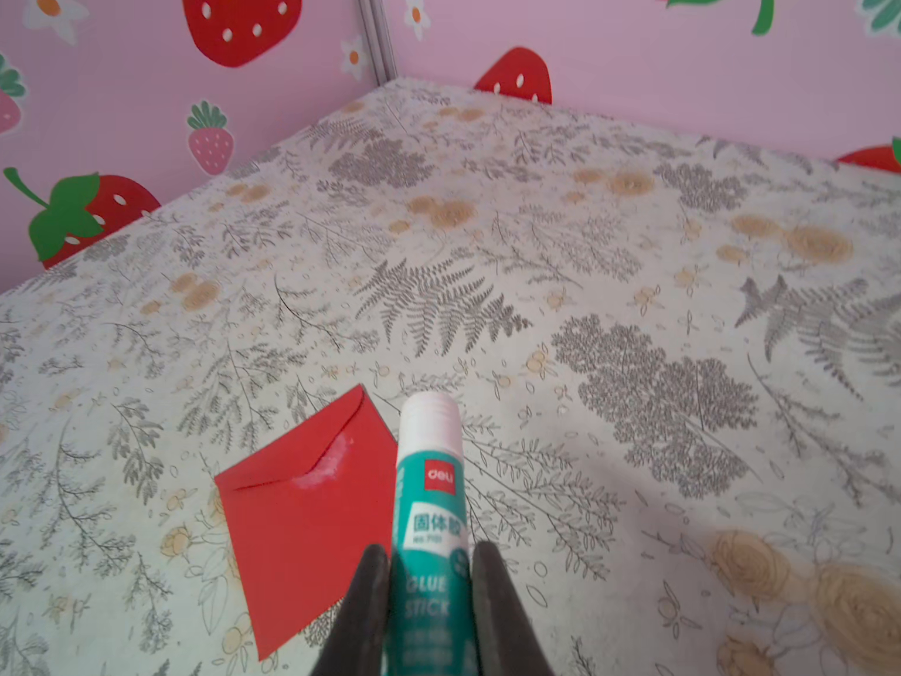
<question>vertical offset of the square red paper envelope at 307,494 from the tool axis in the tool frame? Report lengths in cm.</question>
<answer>Down by 10.0 centimeters</answer>
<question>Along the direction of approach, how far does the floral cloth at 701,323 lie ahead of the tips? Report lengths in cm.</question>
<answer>About 18.6 centimeters</answer>
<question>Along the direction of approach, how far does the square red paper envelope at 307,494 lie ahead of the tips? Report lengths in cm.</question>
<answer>About 11.8 centimeters</answer>
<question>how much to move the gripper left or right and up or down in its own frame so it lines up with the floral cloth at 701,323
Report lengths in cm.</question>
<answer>Right by 18.6 centimeters, down by 2.0 centimeters</answer>
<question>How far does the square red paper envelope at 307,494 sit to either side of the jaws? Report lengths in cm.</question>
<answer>Left by 7.7 centimeters</answer>
